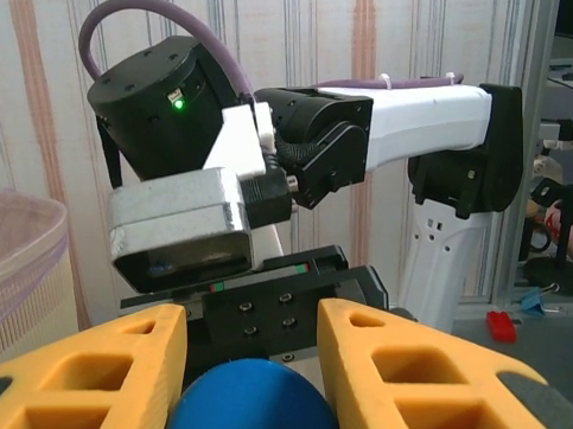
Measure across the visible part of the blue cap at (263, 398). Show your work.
Real span ≈ 2.4 cm
Edge pixels: (182, 398), (324, 398)
Apparent span = 324 - 182 = 142 px
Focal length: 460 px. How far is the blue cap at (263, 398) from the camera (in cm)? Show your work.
Distance = focal length * real span / apparent span = 460 * 2.4 / 142 = 7.8 cm
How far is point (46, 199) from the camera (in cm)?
61.0
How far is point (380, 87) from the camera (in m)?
0.382
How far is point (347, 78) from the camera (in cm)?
73.4
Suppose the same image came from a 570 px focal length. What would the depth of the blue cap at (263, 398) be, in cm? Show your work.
Distance = focal length * real span / apparent span = 570 * 2.4 / 142 = 9.6 cm
